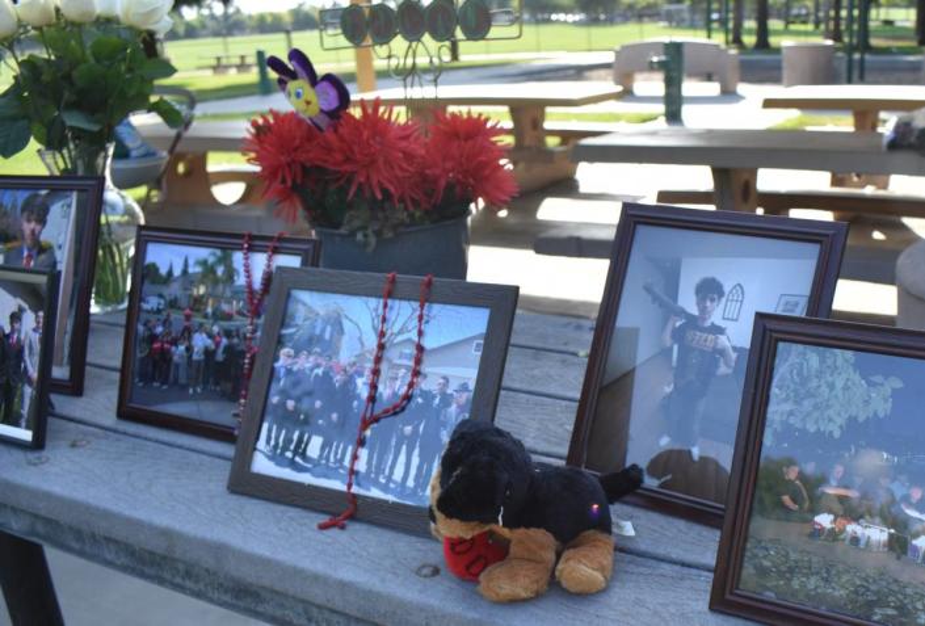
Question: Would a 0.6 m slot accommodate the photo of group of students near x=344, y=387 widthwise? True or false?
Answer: true

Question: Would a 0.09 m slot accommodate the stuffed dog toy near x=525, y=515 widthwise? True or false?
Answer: false

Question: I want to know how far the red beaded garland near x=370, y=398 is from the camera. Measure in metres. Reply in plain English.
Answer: The range from the camera to the red beaded garland near x=370, y=398 is 1.574 m.

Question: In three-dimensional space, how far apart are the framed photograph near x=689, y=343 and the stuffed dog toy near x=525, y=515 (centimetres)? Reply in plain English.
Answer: The distance of the framed photograph near x=689, y=343 from the stuffed dog toy near x=525, y=515 is about 25.7 cm.

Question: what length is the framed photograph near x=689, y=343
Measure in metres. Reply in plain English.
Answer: Judging from the image, the framed photograph near x=689, y=343 is about 0.300 m long.

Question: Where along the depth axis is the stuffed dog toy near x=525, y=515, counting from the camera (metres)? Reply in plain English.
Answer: Along the camera's viewing axis, the stuffed dog toy near x=525, y=515 is 1.397 m out.

